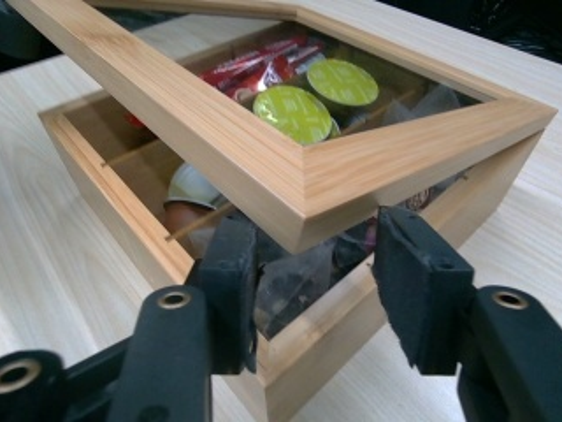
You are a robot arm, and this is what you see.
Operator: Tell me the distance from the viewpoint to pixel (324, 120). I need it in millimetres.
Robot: 256
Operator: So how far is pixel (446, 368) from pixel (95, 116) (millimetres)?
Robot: 262
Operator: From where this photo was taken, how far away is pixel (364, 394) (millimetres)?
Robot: 199
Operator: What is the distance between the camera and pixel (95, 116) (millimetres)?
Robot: 260
